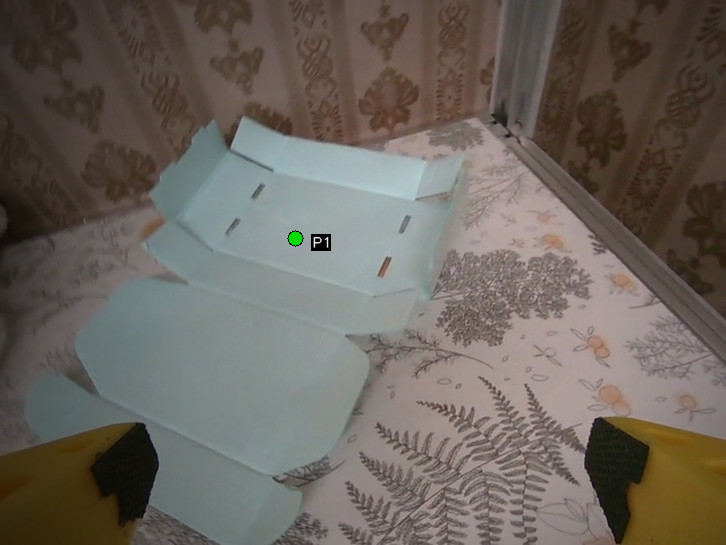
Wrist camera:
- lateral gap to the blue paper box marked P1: 60 mm to the left
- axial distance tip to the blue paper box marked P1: 290 mm
